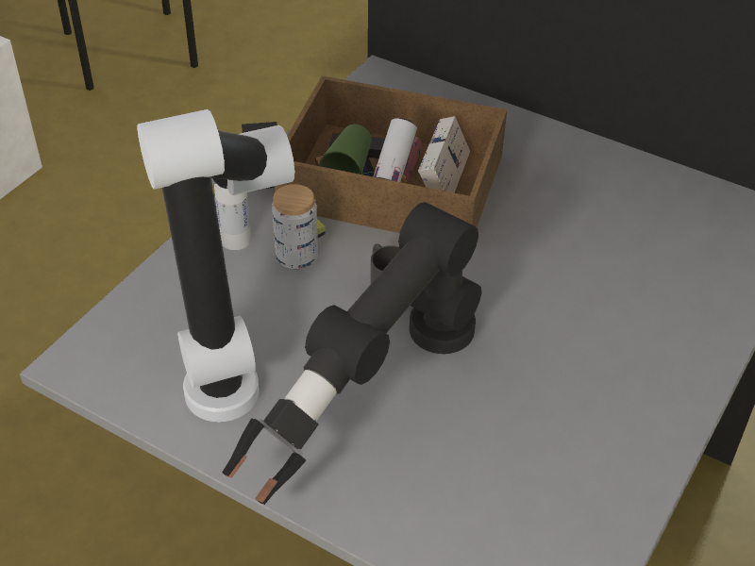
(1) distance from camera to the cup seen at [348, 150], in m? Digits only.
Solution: 2.23
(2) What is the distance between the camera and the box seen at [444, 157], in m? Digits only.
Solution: 2.27
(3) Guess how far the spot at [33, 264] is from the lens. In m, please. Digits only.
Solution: 3.37
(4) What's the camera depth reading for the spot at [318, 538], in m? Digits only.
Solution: 1.75
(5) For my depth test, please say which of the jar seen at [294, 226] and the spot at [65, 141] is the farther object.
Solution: spot at [65, 141]
